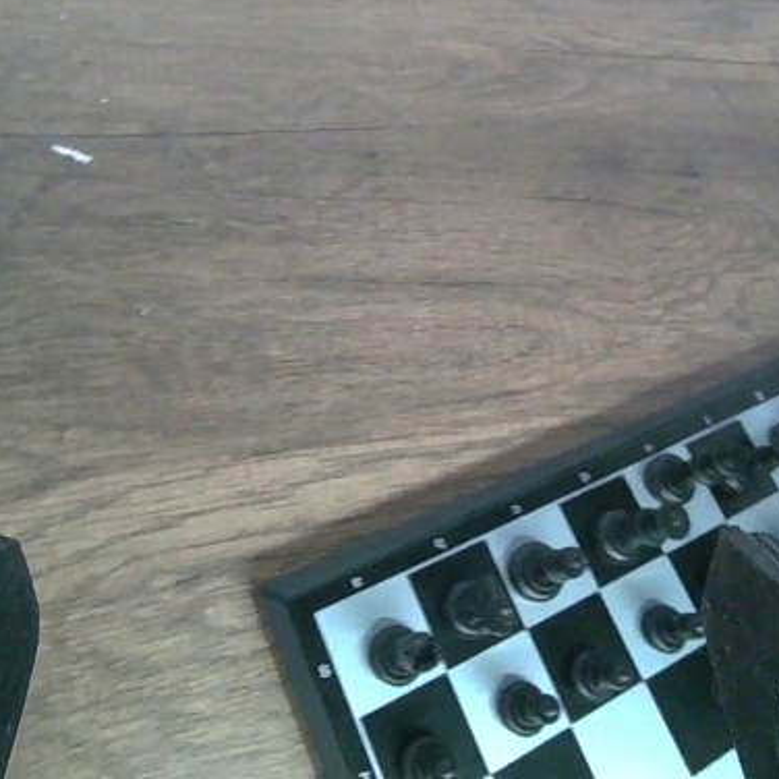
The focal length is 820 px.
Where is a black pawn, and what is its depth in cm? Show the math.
Position in the image: (539, 570)
Edges: (546, 545), (546, 599)
Size in the image = 599 - 545 = 54 px
Real size ≈ 1.7 cm
Distance from the camera = focal length * real size / size in the image = 820 * 1.7 / 54 = 25.8 cm
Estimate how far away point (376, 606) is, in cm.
25.8
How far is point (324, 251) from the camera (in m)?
0.329
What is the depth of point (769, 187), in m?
0.419
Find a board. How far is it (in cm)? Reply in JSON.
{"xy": [659, 728], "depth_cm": 26.6}
